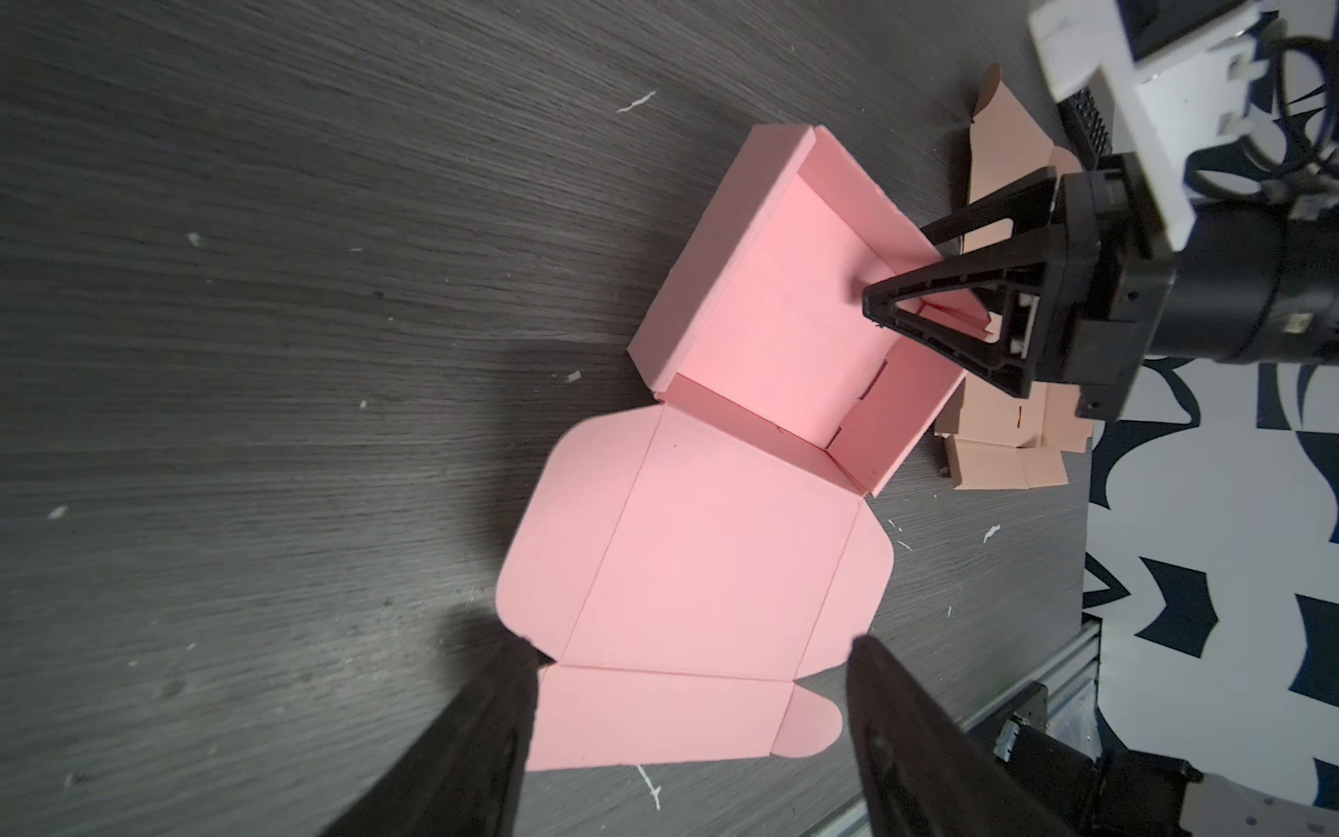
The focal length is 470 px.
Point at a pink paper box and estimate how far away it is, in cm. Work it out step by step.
Position in the image: (699, 565)
Opposite edges: (632, 763), (843, 149)
Span in pixels = √((843 − 632)² + (763 − 149)²) = 649 px
Real span ≈ 24.5 cm
Depth = focal length × real span ÷ span in pixels = 470 × 24.5 ÷ 649 = 17.7 cm
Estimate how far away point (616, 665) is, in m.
0.176
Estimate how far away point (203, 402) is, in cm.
13.2
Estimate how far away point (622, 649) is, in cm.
17.6
